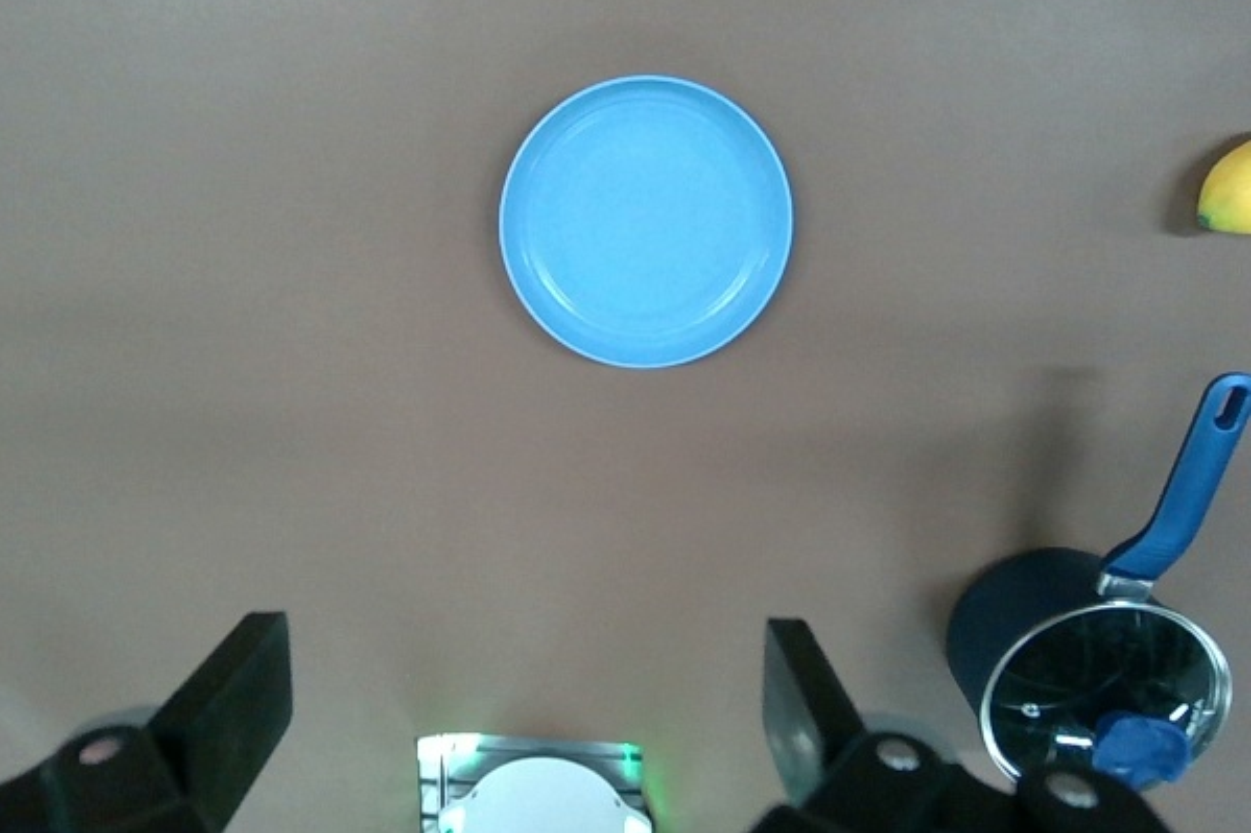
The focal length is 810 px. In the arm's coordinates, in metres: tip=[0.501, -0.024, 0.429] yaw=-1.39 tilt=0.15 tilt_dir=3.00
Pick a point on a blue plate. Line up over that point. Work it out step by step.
Blue plate: pixel (646, 220)
Spot straight below the gripper: (593, 279)
Offset right in the image ~ 0.037 m
Offset up in the image ~ 0.040 m
Image right, in the arm's axes = (cos(yaw), sin(yaw)) = (cos(-1.39), sin(-1.39)) = (0.180, -0.984)
Image up, in the arm's axes = (-sin(yaw), cos(yaw)) = (0.984, 0.180)
Move = offset right * image right + offset up * image up = 0.037 * (0.180, -0.984) + 0.040 * (0.984, 0.180) = (0.046, -0.029) m
Goal = tip + move = (0.501, -0.024) + (0.046, -0.029) = (0.547, -0.053) m
Length of the move = sqrt(0.046**2 + (-0.029)**2) = 0.054 m
Lined up before moving (within 0.02 m)? 0.054 >= 0.02, so no
